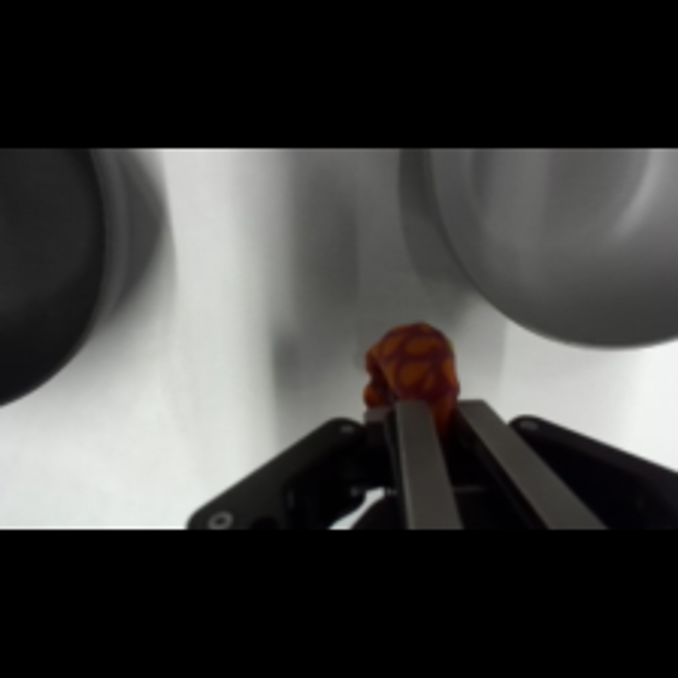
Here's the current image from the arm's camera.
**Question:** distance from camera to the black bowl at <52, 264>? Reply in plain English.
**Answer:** 7.8 inches, roughly.

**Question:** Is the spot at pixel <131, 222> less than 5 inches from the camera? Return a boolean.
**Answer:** false

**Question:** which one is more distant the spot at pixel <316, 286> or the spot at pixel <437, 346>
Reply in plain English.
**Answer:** The spot at pixel <316, 286> lies farther out.

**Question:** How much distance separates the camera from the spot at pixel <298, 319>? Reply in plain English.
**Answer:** Close to 8.4 inches.

